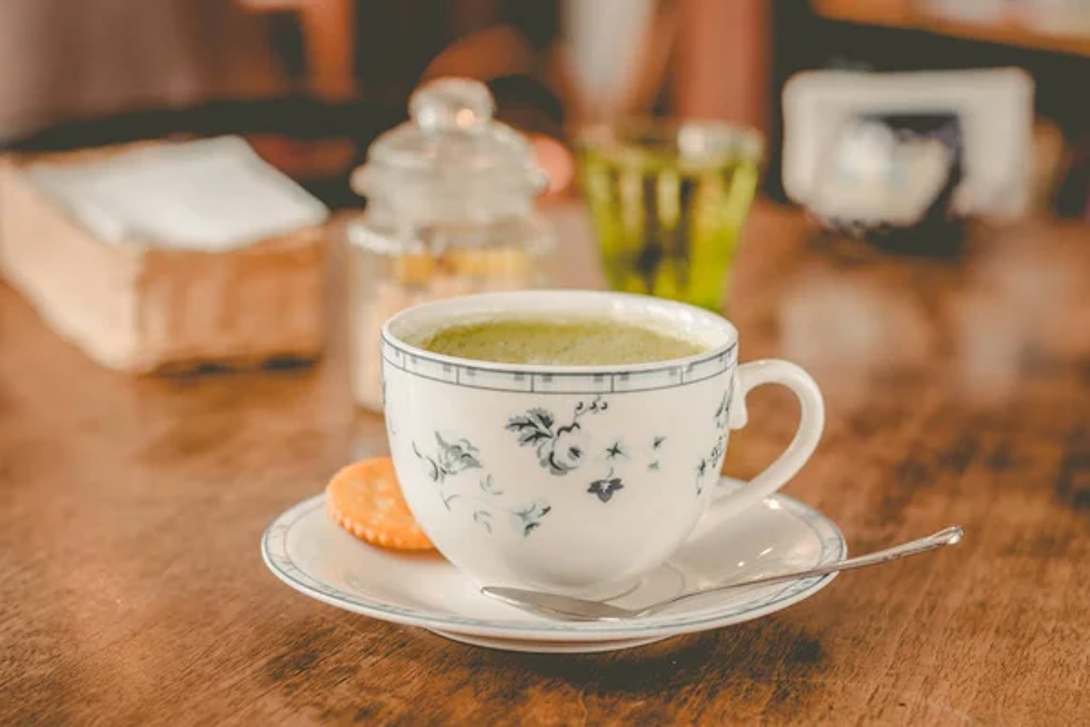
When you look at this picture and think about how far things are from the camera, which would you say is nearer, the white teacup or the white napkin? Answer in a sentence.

The closer one is the white teacup.

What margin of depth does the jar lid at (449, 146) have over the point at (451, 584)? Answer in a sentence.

It's 7.0 inches farther away.

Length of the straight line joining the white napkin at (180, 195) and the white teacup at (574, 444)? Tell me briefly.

14.4 inches or so.

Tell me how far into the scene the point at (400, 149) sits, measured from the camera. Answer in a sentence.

That's 28.9 inches.

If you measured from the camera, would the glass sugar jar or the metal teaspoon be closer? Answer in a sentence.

That's the metal teaspoon.

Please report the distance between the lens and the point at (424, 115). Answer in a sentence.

It's roughly 29.1 inches from the lens.

